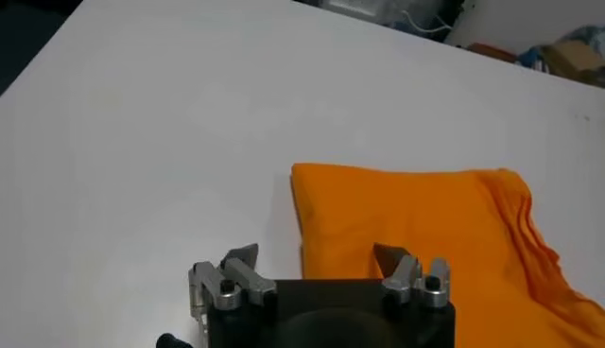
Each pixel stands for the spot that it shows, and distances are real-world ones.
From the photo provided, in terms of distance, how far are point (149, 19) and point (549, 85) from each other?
0.762 metres

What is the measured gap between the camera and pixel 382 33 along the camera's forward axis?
0.565m

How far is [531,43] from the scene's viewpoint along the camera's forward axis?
2059 millimetres

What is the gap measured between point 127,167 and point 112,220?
1.96 inches

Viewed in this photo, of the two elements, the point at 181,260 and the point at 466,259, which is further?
the point at 466,259

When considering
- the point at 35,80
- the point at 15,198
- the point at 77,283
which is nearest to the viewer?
the point at 77,283

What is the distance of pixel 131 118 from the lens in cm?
28.7

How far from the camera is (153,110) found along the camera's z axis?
0.300 meters

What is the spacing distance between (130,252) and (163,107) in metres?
0.153

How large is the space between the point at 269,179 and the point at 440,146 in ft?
0.786

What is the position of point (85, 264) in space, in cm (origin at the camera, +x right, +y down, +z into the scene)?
(-14.5, 5.7, 20.3)

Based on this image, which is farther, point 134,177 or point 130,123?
point 130,123

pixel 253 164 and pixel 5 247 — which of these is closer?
pixel 5 247

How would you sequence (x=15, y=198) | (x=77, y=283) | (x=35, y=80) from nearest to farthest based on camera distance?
1. (x=77, y=283)
2. (x=15, y=198)
3. (x=35, y=80)

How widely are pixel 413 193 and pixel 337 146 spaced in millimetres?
94

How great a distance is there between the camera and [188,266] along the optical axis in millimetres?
221

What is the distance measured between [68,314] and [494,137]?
1.702ft

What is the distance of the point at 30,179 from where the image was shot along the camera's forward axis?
22.6cm

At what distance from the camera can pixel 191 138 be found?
0.292 metres

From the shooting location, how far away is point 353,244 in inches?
10.48

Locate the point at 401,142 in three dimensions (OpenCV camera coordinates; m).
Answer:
(0.118, -0.042, 0.382)

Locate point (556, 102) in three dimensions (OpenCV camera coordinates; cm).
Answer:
(49.6, -14.7, 60.7)

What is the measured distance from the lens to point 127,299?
197mm
